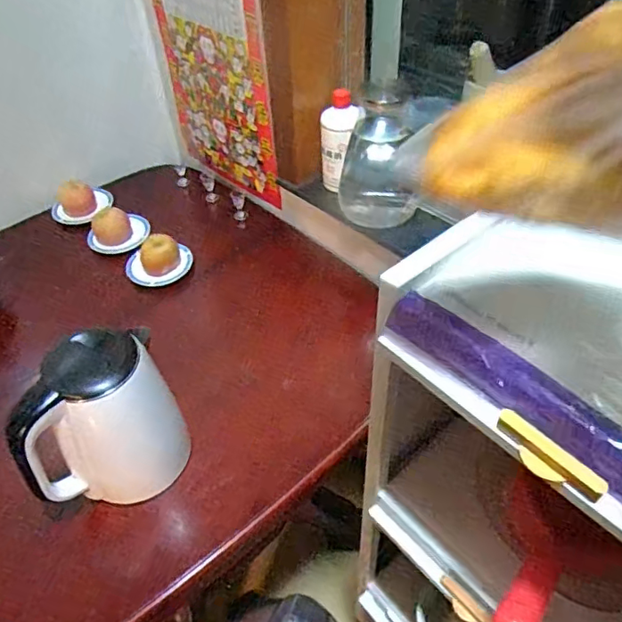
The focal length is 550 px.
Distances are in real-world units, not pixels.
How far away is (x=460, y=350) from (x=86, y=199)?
108.2 cm

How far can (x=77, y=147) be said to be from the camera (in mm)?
1363

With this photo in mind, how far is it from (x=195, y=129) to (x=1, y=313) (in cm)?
62.2

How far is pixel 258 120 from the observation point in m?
1.091

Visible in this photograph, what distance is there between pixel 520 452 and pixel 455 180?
199mm

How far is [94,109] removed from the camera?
1345 millimetres

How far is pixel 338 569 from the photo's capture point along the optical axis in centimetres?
140.6

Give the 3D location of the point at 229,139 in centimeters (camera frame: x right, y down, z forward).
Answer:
(-18.1, -38.0, 120.8)

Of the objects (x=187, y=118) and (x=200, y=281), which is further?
(x=187, y=118)

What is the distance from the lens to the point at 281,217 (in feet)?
4.013

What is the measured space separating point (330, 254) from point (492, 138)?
894mm

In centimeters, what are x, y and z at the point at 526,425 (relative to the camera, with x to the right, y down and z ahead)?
(15.0, 8.0, 38.6)

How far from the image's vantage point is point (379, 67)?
3.507 ft

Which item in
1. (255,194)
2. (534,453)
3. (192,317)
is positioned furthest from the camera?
(255,194)

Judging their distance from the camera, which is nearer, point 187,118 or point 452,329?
point 452,329

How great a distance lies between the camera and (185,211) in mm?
1289

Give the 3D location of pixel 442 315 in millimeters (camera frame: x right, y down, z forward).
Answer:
(103, 3, 430)

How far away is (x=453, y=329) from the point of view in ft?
1.393

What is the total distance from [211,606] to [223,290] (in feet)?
2.522

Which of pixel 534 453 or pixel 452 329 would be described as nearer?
pixel 534 453

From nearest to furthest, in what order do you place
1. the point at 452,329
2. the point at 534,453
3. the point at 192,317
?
1. the point at 534,453
2. the point at 452,329
3. the point at 192,317

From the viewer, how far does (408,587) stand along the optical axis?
91.0 cm

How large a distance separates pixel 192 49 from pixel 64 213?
0.472 meters
